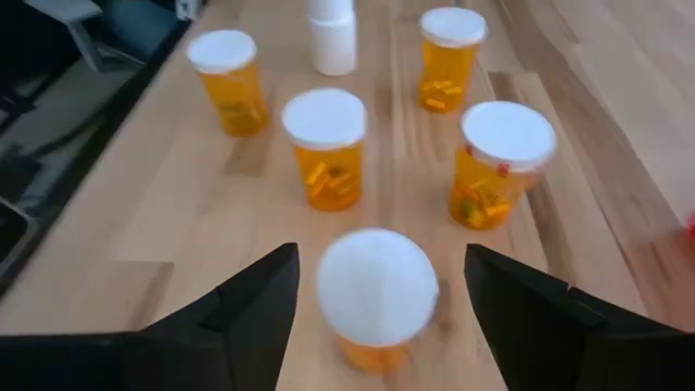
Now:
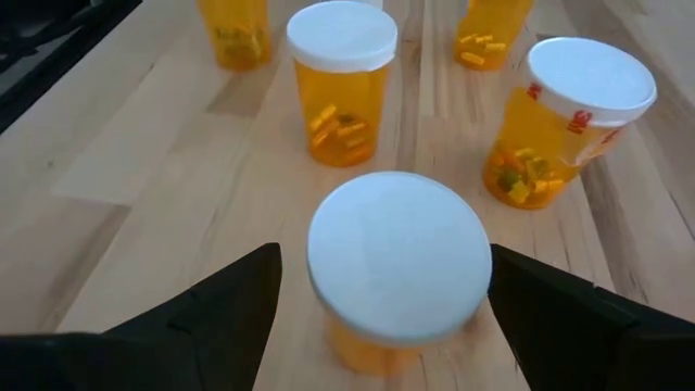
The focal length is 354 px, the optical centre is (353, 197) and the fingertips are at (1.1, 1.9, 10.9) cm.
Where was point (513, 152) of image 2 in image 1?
[468, 186]
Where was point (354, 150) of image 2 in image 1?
[345, 196]
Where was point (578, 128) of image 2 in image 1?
[502, 174]
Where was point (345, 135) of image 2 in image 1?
[336, 185]
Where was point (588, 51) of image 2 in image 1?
[505, 114]
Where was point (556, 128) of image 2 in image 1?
[489, 174]
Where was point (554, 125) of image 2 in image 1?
[487, 172]
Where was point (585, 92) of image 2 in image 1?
[504, 148]
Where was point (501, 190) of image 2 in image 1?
[462, 217]
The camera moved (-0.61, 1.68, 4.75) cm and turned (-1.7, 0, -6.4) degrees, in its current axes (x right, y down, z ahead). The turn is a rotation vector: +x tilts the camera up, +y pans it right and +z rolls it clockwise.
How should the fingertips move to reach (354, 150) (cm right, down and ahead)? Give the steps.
Match in image 1: (345, 196)
Lens distortion: small
Without the rotation = (345, 196) rotated by (1.7, 0, 6.4) degrees = (346, 185)
Parallax in y = 185 − 150 = 35 px
Pixels from centre = 185 − 197 = -12 px
Depth = (focal length × move down − pixels from centre × move ahead) ÷ parallax = (354 × 1.68 − (-12) × 4.75) ÷ 35 = (594.72 − (-57)) ÷ 35 = 651.72 ÷ 35 = 18.6 cm
Right of the camera = (x − centre x) × depth ÷ focal length = (354 − 353) × 18.6 ÷ 354 = 0.1 cm
Down from the camera = (y − centre y) × depth ÷ focal length = (150 − 197) × 18.6 ÷ 354 = -2.5 cm
Offset = (right, down, depth) − fingertips = (0.1, -2.5, 18.6) − (1.1, 1.9, 10.9) = (-1.0, -4.4, 7.7) cm
Is that point where the fingertips would close? no
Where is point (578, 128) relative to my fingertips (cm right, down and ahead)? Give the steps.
Match in image 1: (502, 174)
Lens distortion: small
Without the rotation = (502, 174) rotated by (1.7, 0, 6.4) degrees = (504, 180)
Parallax in x = 504 − 578 = -74 px
Pixels from centre = 504 − 353 = 151 px
Depth = (focal length × move right − pixels from centre × move ahead) ÷ parallax = (354 × (-0.61) − 151 × 4.75) ÷ (-74) = (-215.94 − 717.25) ÷ (-74) = -933.19 ÷ (-74) = 12.6 cm
Right of the camera = (x − centre x) × depth ÷ focal length = (578 − 353) × 12.6 ÷ 354 = 8.0 cm
Down from the camera = (y − centre y) × depth ÷ focal length = (128 − 197) × 12.6 ÷ 354 = -2.5 cm
Offset = (right, down, depth) − fingertips = (8.0, -2.5, 12.6) − (1.1, 1.9, 10.9) = (6.9, -4.4, 1.7) cm
Is that point where the fingertips would close? no
